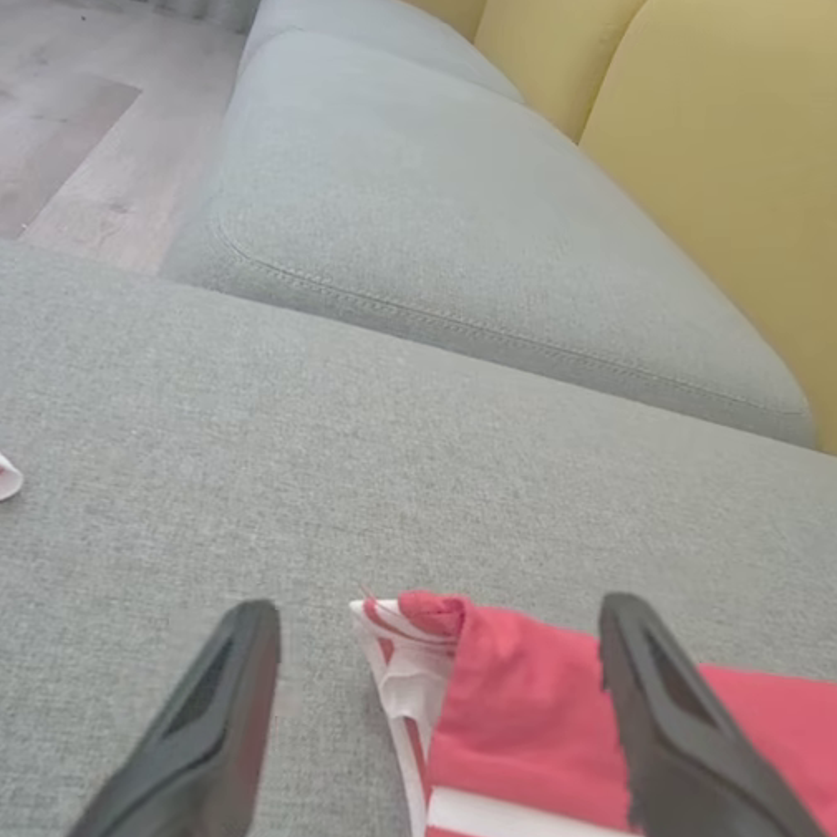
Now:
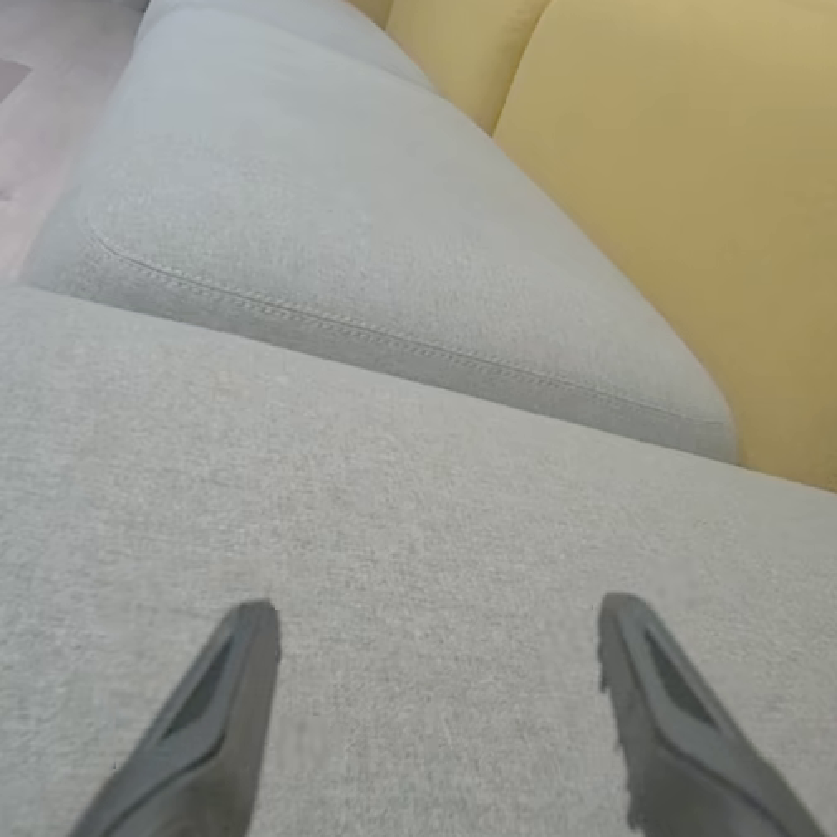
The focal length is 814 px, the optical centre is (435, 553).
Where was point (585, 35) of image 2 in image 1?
[671, 45]
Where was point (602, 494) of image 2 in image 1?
[680, 462]
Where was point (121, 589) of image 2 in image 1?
[292, 510]
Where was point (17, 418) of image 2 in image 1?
[199, 382]
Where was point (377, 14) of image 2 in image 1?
[466, 30]
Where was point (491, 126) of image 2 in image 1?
[577, 135]
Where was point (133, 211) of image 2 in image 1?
[260, 219]
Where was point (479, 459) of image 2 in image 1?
[571, 429]
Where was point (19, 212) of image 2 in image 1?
[134, 224]
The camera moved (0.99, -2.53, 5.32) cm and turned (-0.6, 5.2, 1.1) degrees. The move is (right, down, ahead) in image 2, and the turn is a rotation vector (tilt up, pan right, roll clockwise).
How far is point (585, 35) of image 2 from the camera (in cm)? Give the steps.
In image 1: (671, 45)
Lens distortion: too large to triangulate
Depth ≈ 119.8 cm
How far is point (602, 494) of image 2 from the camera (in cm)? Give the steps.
In image 1: (680, 462)
Lens distortion: small
With the camera's turn undone = (680, 462) rotated by (0.6, -5.2, -1.1) degrees = (600, 452)
Parallax in y = 452 - 494 = -42 px
Pixels from centre = 452 - 553 = -101 px
Depth = (focal length * move down - pixels from centre * move ahead) / parallax = (814 * (-2.53) - (-101) * 5.32) / (-42) = (-2059.42 - (-537.32)) / (-42) = -1522.1 / (-42) = 36.2 cm
